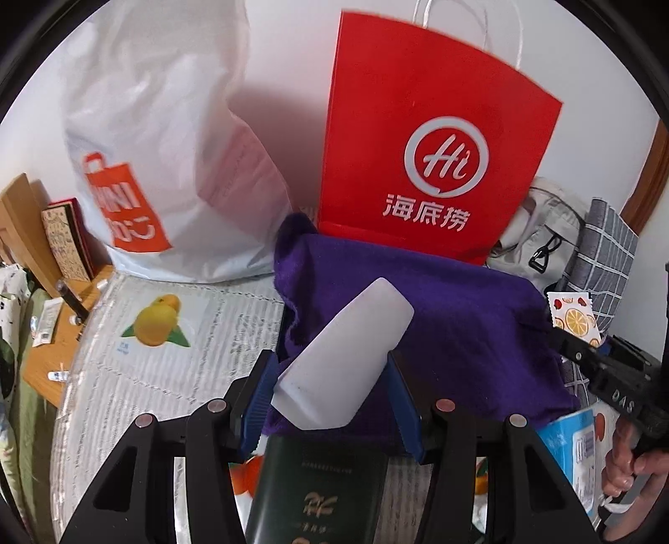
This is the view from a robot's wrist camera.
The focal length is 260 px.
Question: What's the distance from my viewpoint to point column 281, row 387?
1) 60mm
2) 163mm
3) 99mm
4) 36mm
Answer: 3

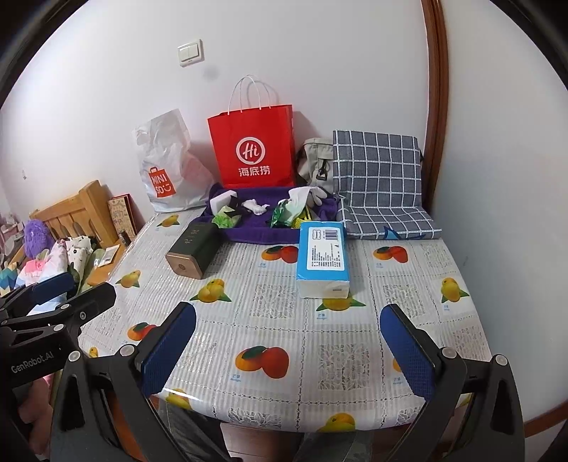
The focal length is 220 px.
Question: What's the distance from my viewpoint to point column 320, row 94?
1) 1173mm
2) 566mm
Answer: 2

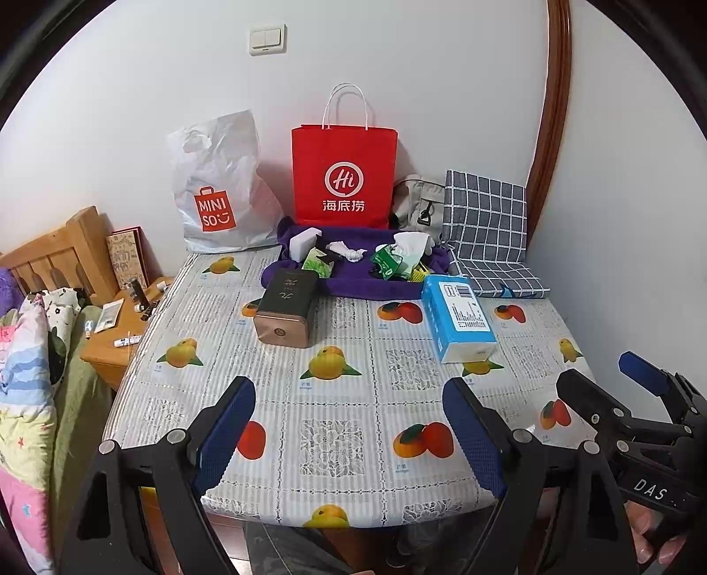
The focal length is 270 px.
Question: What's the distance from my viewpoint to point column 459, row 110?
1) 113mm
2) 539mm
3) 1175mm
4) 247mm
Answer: 2

